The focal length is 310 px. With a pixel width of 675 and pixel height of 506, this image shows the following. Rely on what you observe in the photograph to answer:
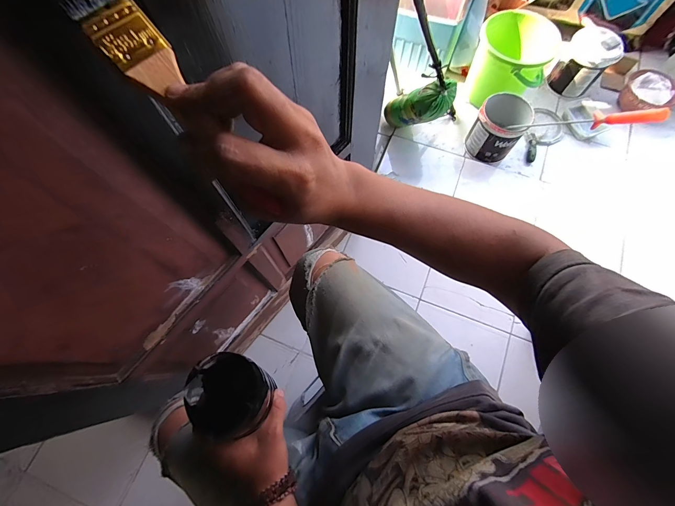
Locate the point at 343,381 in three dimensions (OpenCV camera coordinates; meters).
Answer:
(0.009, 0.185, 0.450)

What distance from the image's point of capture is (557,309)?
9.91 inches

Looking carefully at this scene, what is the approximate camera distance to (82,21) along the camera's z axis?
14.8cm

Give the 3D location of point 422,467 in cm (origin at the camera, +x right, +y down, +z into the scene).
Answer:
(8.4, 21.1, 30.7)

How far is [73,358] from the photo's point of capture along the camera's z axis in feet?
1.291

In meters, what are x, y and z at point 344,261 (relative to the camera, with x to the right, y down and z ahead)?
(0.012, 0.015, 0.546)

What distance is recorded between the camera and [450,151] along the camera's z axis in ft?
4.085

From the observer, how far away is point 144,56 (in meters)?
0.161

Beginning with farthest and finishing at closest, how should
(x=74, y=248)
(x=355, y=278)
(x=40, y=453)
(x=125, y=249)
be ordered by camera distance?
(x=40, y=453) → (x=355, y=278) → (x=125, y=249) → (x=74, y=248)

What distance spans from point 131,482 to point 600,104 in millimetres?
2115

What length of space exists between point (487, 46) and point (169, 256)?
1.295m

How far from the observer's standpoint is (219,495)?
39.3 cm

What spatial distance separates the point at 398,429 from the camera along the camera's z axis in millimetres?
367

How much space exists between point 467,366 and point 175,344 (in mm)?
497

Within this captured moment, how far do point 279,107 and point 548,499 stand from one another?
292 millimetres

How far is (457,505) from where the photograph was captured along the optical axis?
0.232 m

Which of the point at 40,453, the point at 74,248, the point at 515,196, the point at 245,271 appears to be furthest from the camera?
the point at 515,196

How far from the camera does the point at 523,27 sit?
3.982 feet

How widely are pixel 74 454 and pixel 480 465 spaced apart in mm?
1152

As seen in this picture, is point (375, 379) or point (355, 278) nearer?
point (375, 379)

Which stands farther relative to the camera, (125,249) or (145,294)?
(145,294)

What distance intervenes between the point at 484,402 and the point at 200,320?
0.499 m

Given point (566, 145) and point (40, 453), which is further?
point (566, 145)
